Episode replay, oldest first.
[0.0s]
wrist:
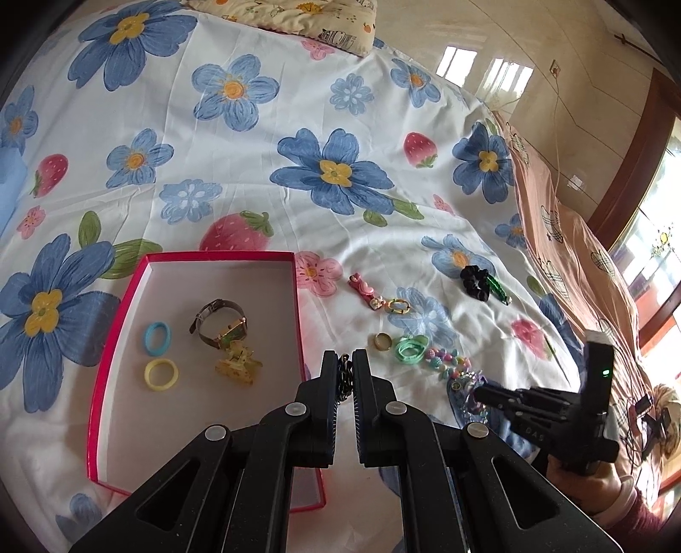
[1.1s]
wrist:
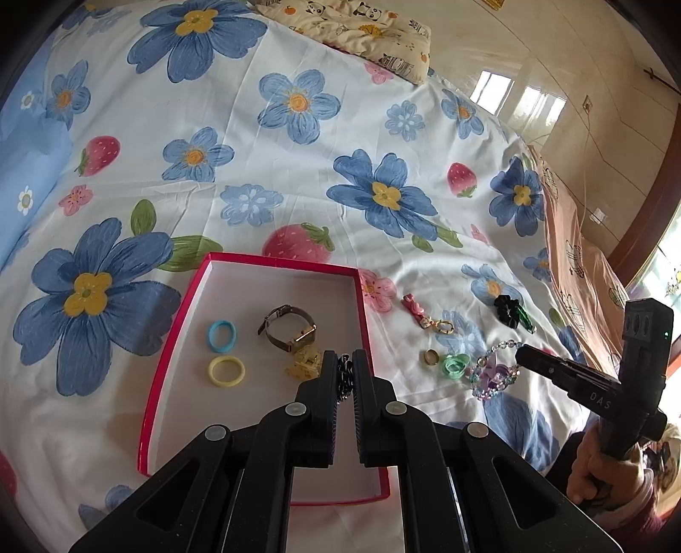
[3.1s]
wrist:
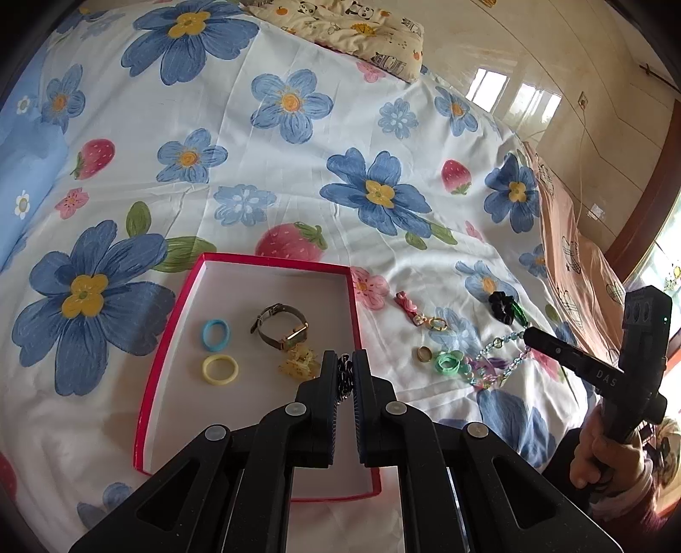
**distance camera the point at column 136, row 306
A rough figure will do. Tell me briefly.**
25cm or so.

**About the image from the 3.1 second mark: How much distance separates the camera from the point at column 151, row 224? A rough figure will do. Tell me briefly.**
It's 33cm away.

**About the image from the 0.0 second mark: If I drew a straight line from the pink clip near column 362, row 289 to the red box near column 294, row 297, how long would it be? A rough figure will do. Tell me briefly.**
The distance is about 10cm.

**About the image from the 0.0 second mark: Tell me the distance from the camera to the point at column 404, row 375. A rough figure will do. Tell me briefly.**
The point at column 404, row 375 sits about 28cm away.

